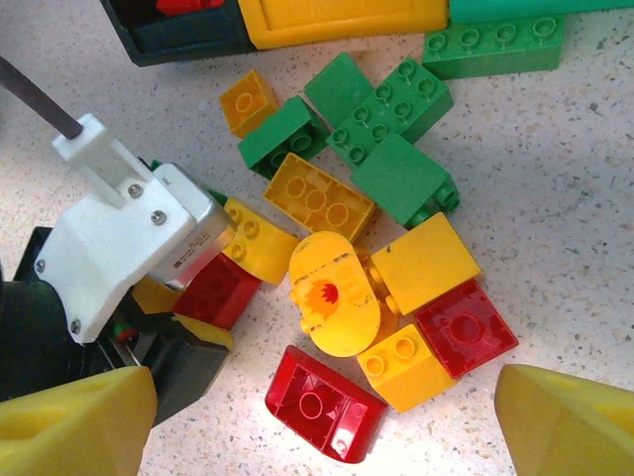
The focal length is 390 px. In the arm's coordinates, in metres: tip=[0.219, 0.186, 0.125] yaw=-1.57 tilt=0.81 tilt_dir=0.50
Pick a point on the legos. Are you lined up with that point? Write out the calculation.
Legos: pixel (397, 179)
Going straight down, the gripper lands at: (413, 362)
Offset right in the picture ≈ -0.001 m
Offset up in the picture ≈ 0.083 m
Picture right, in the arm's axes = (cos(yaw), sin(yaw)) = (cos(-1.57), sin(-1.57)) = (0.001, -1.000)
Picture up, in the arm's axes = (-sin(yaw), cos(yaw)) = (1.000, 0.001)
Move = offset right * picture right + offset up * picture up = -0.001 * (0.001, -1.000) + 0.083 * (1.000, 0.001) = (0.083, 0.001) m
New position = tip + move = (0.219, 0.186) + (0.083, 0.001) = (0.302, 0.187) m
Distance to move = sqrt(0.083^2 + 0.001^2) = 0.083 m
Lined up (within 0.02 m)? 0.083 >= 0.02, so no
